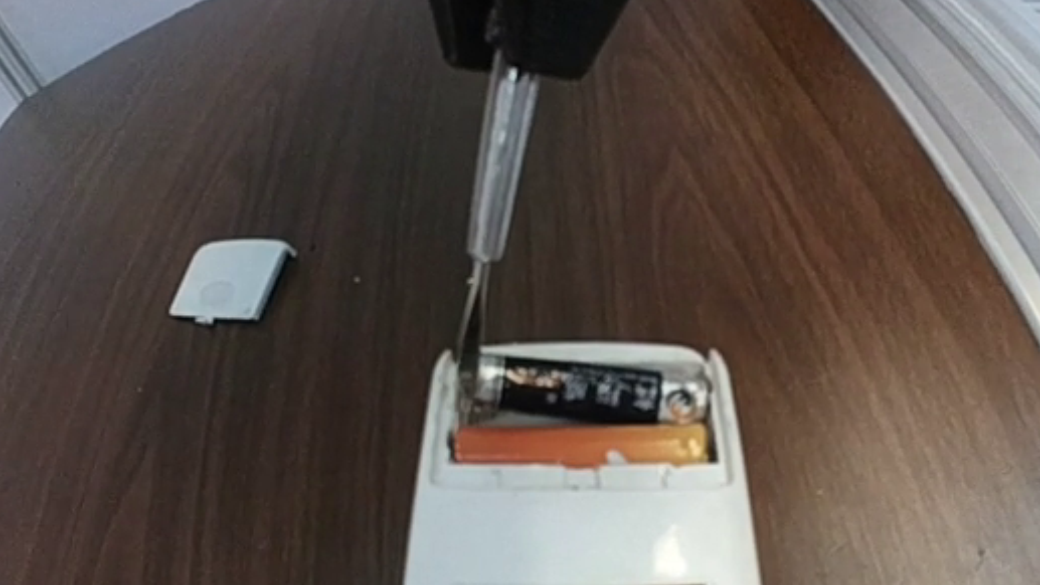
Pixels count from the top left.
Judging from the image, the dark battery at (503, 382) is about 0.044 meters long.
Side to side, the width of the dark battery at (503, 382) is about 0.010 meters.
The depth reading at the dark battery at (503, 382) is 0.120 meters.
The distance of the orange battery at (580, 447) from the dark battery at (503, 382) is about 0.019 meters.
